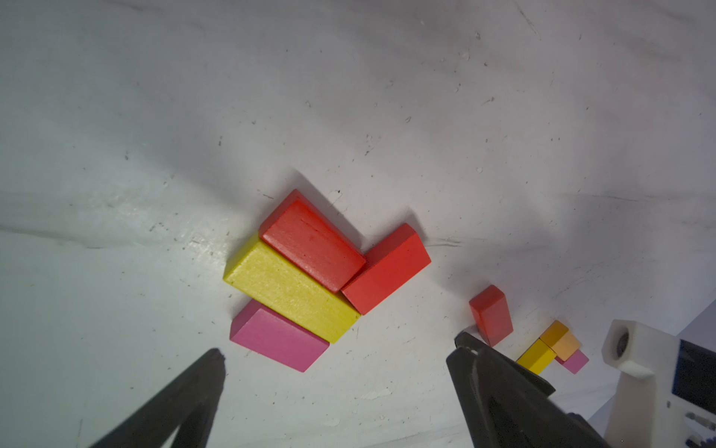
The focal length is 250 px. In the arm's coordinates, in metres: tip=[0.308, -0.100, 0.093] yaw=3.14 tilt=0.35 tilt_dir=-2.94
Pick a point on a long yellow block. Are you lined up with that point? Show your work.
Long yellow block: at (264, 276)
Spot straight below the gripper: (317, 270)
Error right in the image ≈ -0.030 m
Error up in the image ≈ 0.003 m
Image right, in the arm's axes = (cos(yaw), sin(yaw)) = (cos(3.14), sin(3.14)) = (-1.000, 0.002)
Image up, in the arm's axes = (-sin(yaw), cos(yaw)) = (-0.002, -1.000)
Move = error right × image right + error up × image up = -0.030 × (-1.000, 0.002) + 0.003 × (-0.002, -1.000) = (0.030, -0.003) m
Target = tip + move = (0.308, -0.100) + (0.030, -0.003) = (0.338, -0.103) m
Distance to move = √(0.030² + (-0.003)²) = 0.030 m
Lined up (within 0.02 m)? 0.030 ≥ 0.02, so no
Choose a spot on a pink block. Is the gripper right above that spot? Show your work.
Pink block: at (262, 330)
Spot straight below the gripper: (317, 270)
Error right in the image ≈ -0.036 m
Error up in the image ≈ -0.034 m
Image right, in the arm's axes = (cos(yaw), sin(yaw)) = (cos(3.14), sin(3.14)) = (-1.000, 0.002)
Image up, in the arm's axes = (-sin(yaw), cos(yaw)) = (-0.002, -1.000)
Move = error right × image right + error up × image up = -0.036 × (-1.000, 0.002) + (-0.034) × (-0.002, -1.000) = (0.036, 0.034) m
Target = tip + move = (0.308, -0.100) + (0.036, 0.034) = (0.344, -0.066) m
Distance to move = √(0.036² + 0.034²) = 0.050 m
Lined up (within 0.02 m)? 0.050 ≥ 0.02, so no
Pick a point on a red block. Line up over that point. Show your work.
Red block: at (297, 230)
Spot straight below the gripper: (317, 270)
Error right in the image ≈ -0.010 m
Error up in the image ≈ 0.026 m
Image right, in the arm's axes = (cos(yaw), sin(yaw)) = (cos(3.14), sin(3.14)) = (-1.000, 0.002)
Image up, in the arm's axes = (-sin(yaw), cos(yaw)) = (-0.002, -1.000)
Move = error right × image right + error up × image up = -0.010 × (-1.000, 0.002) + 0.026 × (-0.002, -1.000) = (0.010, -0.026) m
Target = tip + move = (0.308, -0.100) + (0.010, -0.026) = (0.318, -0.126) m
Distance to move = √(0.010² + (-0.026)²) = 0.028 m
Lined up before moving (within 0.02 m)? 0.028 ≥ 0.02, so no
